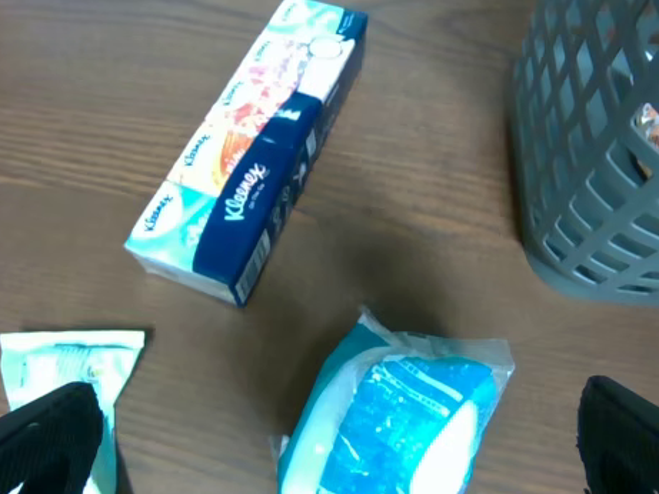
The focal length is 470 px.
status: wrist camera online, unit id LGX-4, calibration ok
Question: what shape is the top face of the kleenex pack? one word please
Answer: rectangle

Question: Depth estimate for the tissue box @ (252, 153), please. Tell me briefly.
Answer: Estimated at 31.3 cm.

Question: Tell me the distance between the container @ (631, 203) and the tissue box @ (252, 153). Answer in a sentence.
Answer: The distance is about 21.9 cm.

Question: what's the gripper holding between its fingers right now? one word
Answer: nothing

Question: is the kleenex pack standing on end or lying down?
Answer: lying down

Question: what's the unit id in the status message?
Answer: the unit id is LGX-4.

